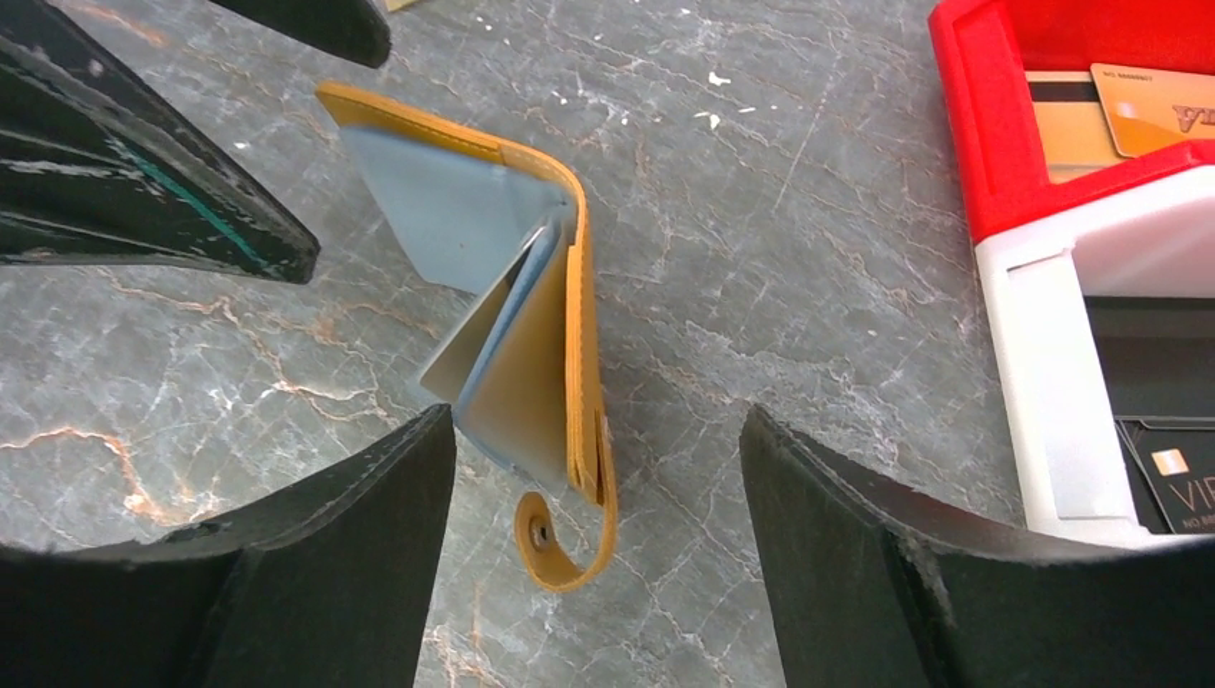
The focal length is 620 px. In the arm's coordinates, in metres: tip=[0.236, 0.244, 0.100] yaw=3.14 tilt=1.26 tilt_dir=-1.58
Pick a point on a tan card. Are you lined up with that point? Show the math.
Tan card: pixel (1158, 103)
Where the gripper would land if lowered vertically: (597, 415)
Offset right in the image ≈ 0.262 m
Offset up in the image ≈ 0.169 m
Image right, in the arm's axes = (cos(yaw), sin(yaw)) = (cos(3.14), sin(3.14)) = (-1.000, 0.002)
Image up, in the arm's axes = (-sin(yaw), cos(yaw)) = (-0.002, -1.000)
Move = offset right × image right + offset up × image up = 0.262 × (-1.000, 0.002) + 0.169 × (-0.002, -1.000) = (-0.262, -0.168) m
Goal = tip + move = (0.236, 0.244) + (-0.262, -0.168) = (-0.026, 0.076) m
Length of the move = √((-0.262)² + (-0.168)²) = 0.311 m
Lined up (within 0.02 m)? 0.311 ≥ 0.02, so no
